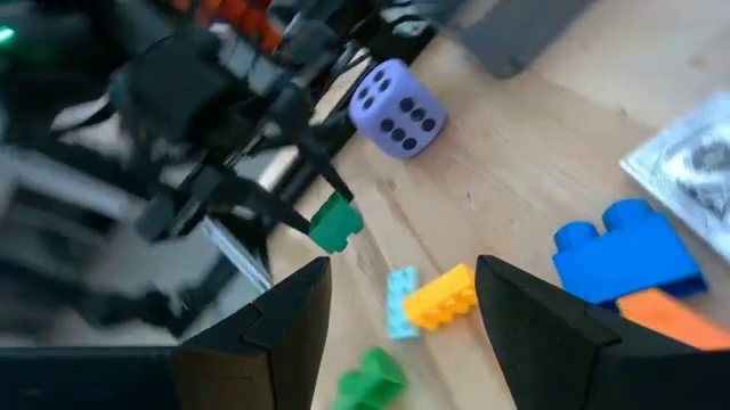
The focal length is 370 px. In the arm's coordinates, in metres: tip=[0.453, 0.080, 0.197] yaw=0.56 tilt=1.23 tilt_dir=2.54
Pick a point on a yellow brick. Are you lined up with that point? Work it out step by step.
Yellow brick: pixel (445, 300)
Where the gripper would land, going straight down: (635, 379)
Error right in the image ≈ -0.094 m
Error up in the image ≈ 0.069 m
Image right, in the arm's axes = (cos(yaw), sin(yaw)) = (cos(0.56), sin(0.56)) = (0.847, 0.531)
Image up, in the arm's axes = (-sin(yaw), cos(yaw)) = (-0.531, 0.847)
Move = error right * image right + error up * image up = -0.094 * (0.847, 0.531) + 0.069 * (-0.531, 0.847) = (-0.116, 0.009) m
Goal = tip + move = (0.453, 0.080) + (-0.116, 0.009) = (0.337, 0.089) m
Length of the move = sqrt((-0.116)^2 + 0.009^2) = 0.116 m
Lined up (within 0.02 m)? 0.116 >= 0.02, so no
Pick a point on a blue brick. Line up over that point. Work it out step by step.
Blue brick: pixel (402, 278)
Where the gripper would land, going straight down: (635, 379)
Error right in the image ≈ -0.147 m
Error up in the image ≈ 0.114 m
Image right, in the arm's axes = (cos(yaw), sin(yaw)) = (cos(0.56), sin(0.56)) = (0.847, 0.531)
Image up, in the arm's axes = (-sin(yaw), cos(yaw)) = (-0.531, 0.847)
Move = error right * image right + error up * image up = -0.147 * (0.847, 0.531) + 0.114 * (-0.531, 0.847) = (-0.185, 0.019) m
Goal = tip + move = (0.453, 0.080) + (-0.185, 0.019) = (0.268, 0.099) m
Length of the move = sqrt((-0.185)^2 + 0.019^2) = 0.186 m
Already lined up (within 0.02 m)? 0.186 >= 0.02, so no
